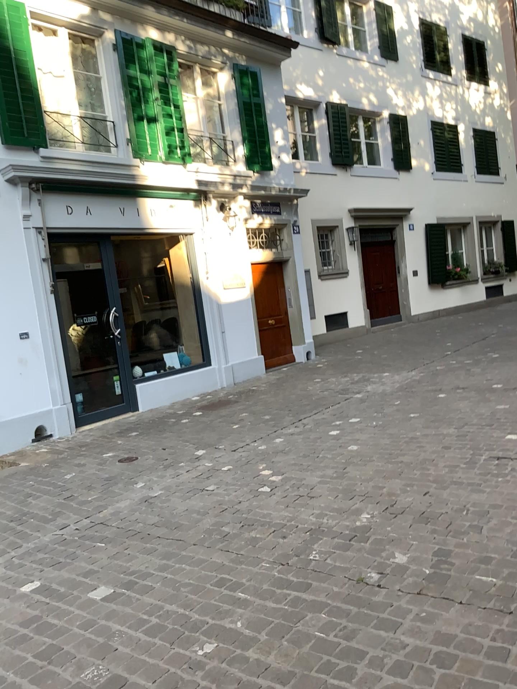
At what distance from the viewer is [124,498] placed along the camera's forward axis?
4.49m

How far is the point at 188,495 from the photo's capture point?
14.3 ft

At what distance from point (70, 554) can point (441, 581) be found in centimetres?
220

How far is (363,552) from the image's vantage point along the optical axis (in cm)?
296

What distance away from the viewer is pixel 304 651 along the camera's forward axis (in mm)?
2193

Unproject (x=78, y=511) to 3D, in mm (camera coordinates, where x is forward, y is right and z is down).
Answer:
(4301, -1340, 1305)

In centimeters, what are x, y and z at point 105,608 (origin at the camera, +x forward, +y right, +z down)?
(277, -73, 131)

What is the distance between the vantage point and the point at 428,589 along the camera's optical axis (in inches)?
99.1

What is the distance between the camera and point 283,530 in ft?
11.2

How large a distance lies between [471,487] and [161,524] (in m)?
2.01

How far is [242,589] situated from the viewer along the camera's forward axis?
2.74m

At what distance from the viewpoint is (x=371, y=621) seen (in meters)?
2.33

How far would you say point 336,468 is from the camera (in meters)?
4.49

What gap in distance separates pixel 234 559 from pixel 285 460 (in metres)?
1.91

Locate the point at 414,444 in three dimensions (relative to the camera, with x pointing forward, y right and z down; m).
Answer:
(4.81, 1.32, 0.90)
